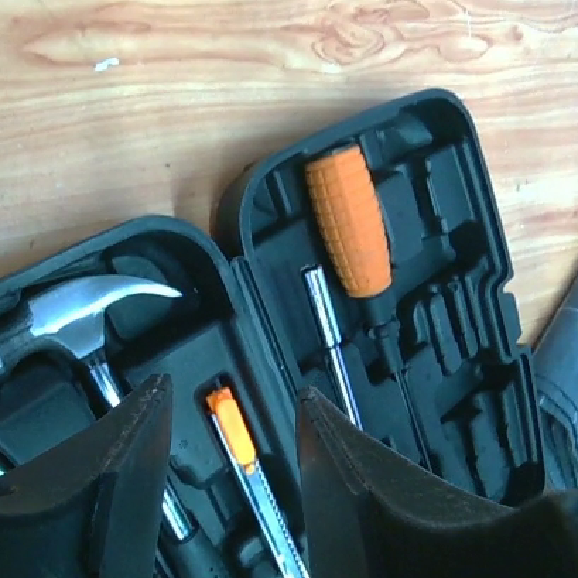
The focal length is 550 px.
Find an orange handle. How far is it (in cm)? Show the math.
Position in the image: (344, 192)
Opposite edges: (332, 153), (370, 295)
Apparent span = √((370 - 332)² + (295 - 153)²) = 147 px
Physical span ≈ 6.1 cm
Depth = focal length × physical span / apparent span = 550 × 6.1 / 147 = 22.8 cm
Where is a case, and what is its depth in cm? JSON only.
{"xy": [240, 329], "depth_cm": 19.8}
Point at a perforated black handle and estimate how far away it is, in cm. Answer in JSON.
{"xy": [202, 573], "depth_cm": 21.2}
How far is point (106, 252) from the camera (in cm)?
17.5
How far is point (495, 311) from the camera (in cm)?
28.3
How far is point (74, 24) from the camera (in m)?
0.19
